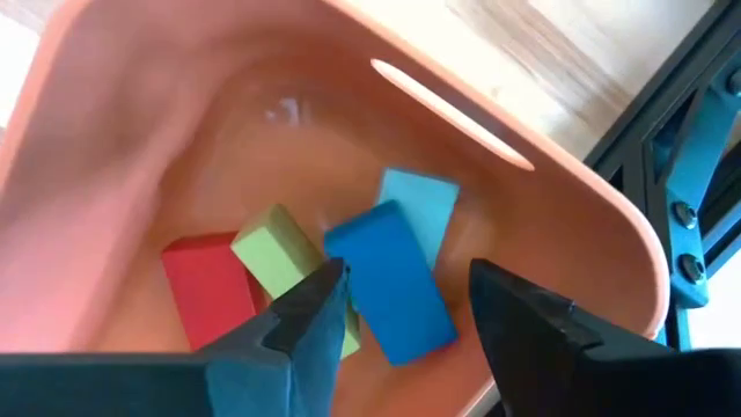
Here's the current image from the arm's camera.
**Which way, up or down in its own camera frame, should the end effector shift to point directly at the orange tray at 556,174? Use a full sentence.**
Going by the hand-eye camera, the hand must shift toward the orange tray at 556,174 up.

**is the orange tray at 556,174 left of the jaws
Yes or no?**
No

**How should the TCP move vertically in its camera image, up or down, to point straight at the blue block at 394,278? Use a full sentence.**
In the camera picture, the vertical way to aim at the blue block at 394,278 is down.

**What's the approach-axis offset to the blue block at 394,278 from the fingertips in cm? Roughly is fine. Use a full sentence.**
In the pointing direction, the distance still to close between the jaws and the blue block at 394,278 is 2 centimeters.

